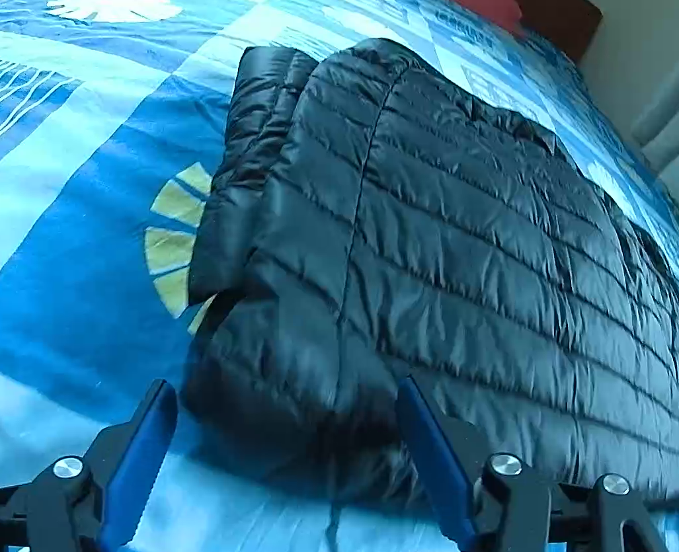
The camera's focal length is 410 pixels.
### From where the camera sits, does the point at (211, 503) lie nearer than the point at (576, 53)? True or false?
True.

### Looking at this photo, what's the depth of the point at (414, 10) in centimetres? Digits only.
70.9

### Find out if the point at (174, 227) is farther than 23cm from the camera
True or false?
False.

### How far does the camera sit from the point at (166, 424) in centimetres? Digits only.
9.7

